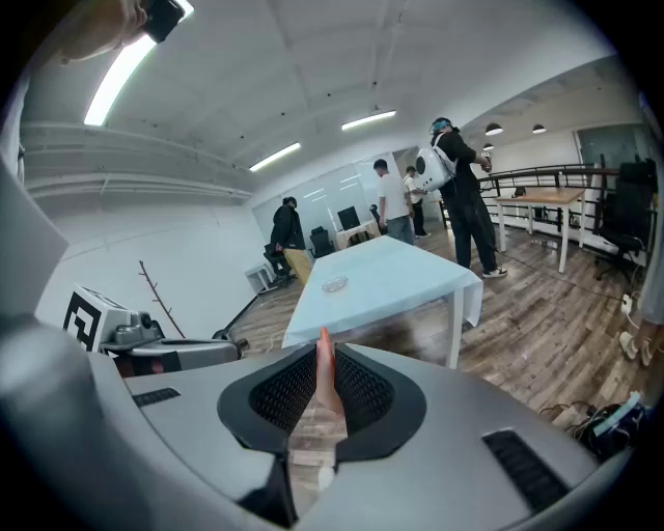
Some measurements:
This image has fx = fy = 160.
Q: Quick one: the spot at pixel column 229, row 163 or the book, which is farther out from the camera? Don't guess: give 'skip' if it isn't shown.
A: skip
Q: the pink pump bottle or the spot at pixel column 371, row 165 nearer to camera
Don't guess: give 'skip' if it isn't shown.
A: skip
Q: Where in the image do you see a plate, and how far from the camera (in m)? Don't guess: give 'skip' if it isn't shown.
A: column 334, row 285, 0.84 m
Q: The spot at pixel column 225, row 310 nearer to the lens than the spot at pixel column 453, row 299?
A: no
